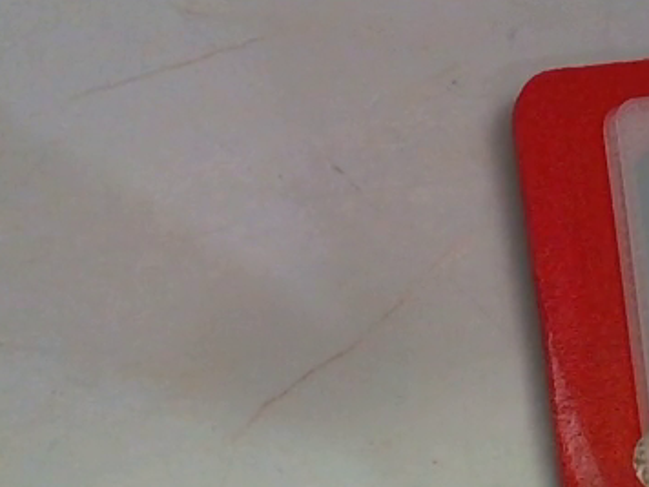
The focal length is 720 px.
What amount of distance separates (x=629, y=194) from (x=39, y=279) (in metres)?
0.082

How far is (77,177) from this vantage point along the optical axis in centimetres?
9.9

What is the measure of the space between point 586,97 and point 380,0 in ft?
0.105

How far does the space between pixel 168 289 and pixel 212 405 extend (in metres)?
0.017

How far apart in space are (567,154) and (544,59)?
0.56 inches

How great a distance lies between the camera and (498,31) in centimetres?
10.4

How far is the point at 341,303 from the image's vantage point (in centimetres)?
9.8

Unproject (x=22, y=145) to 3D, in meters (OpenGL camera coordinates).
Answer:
(-0.040, 0.013, -0.099)

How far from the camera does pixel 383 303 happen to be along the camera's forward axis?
0.098 metres

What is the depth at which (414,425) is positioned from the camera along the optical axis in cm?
9.6

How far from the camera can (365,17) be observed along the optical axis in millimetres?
103

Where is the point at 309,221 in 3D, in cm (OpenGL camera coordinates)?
(-0.2, 0.3, -9.9)

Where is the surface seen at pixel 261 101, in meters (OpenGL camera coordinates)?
(-0.009, 0.019, -0.101)

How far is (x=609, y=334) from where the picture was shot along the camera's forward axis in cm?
9.8

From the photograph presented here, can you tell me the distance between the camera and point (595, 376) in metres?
0.097

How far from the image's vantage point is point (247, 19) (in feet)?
0.336

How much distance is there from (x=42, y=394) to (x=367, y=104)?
0.059 m

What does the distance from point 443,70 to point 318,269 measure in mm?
33
